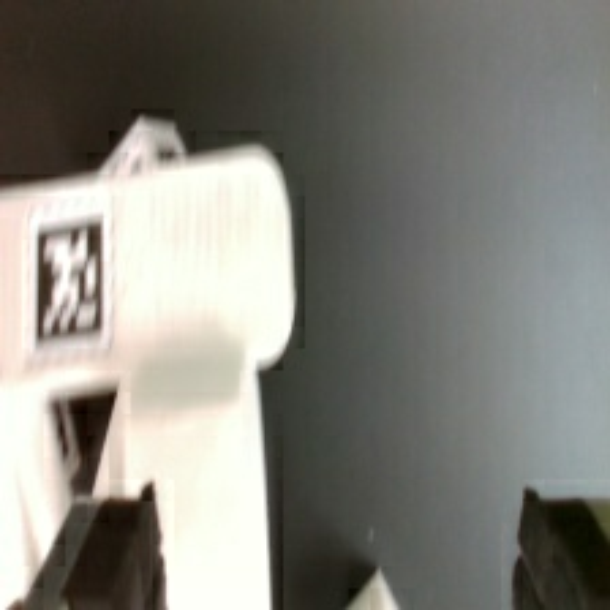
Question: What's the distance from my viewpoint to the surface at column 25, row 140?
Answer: The camera is 16.8 cm from the surface at column 25, row 140.

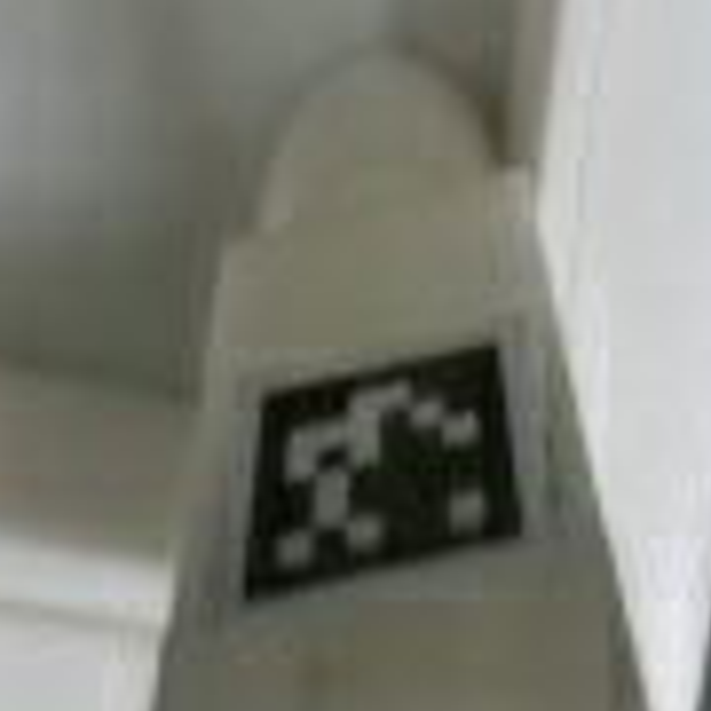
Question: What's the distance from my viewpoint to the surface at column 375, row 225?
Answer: The camera is 12.4 cm from the surface at column 375, row 225.

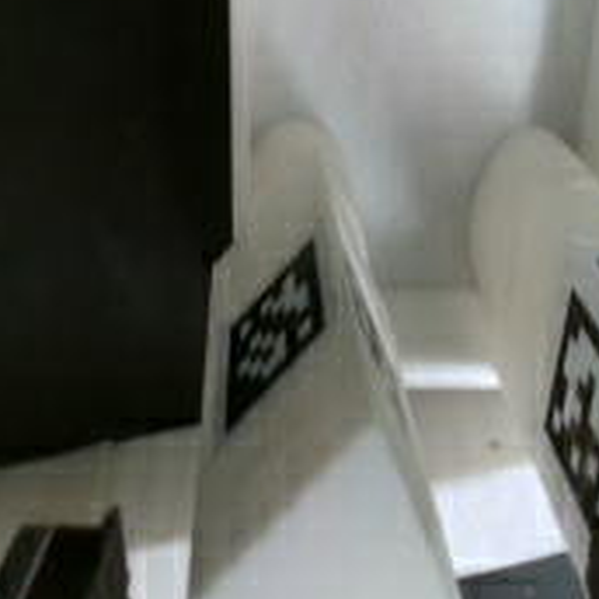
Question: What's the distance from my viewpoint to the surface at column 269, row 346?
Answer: The camera is 9.8 cm from the surface at column 269, row 346.

